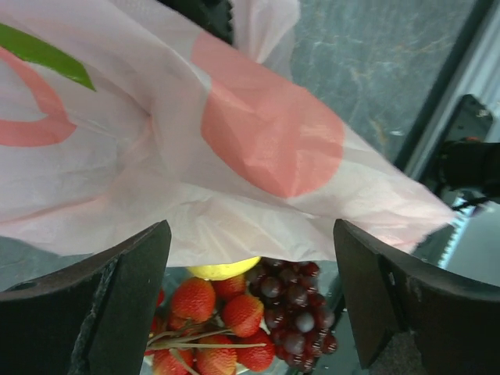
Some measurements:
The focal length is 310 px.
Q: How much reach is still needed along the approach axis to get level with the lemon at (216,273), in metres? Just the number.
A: 0.031
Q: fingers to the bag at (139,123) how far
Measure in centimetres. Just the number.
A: 8.6
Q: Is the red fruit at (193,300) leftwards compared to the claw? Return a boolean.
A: true
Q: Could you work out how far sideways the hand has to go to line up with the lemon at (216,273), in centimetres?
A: left 3.1
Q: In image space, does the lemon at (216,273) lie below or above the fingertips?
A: below
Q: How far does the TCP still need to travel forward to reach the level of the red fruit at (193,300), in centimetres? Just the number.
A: 1.6
